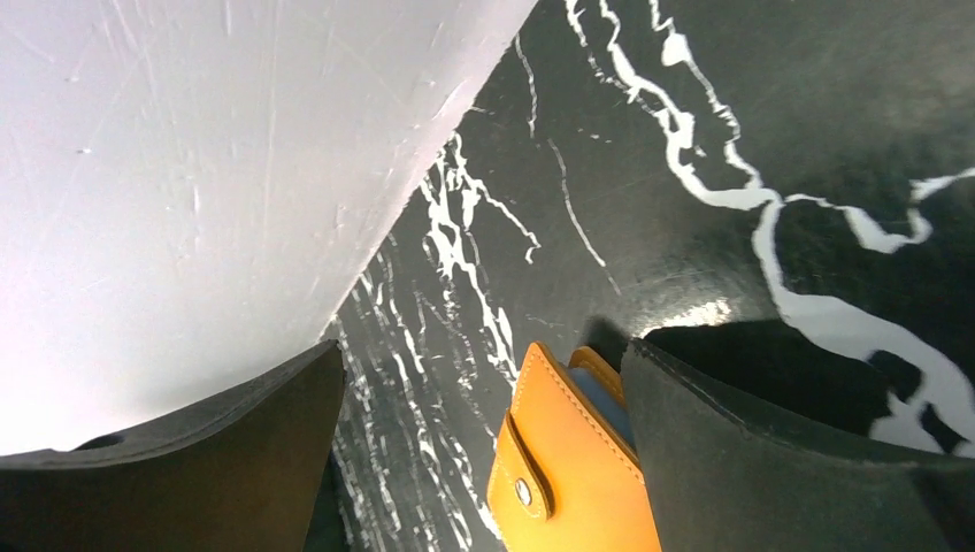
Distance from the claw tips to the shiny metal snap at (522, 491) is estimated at 6.7 cm.
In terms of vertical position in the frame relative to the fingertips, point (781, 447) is further down.
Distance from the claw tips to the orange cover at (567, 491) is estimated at 5.8 cm.
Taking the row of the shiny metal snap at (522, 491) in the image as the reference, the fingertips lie above it.
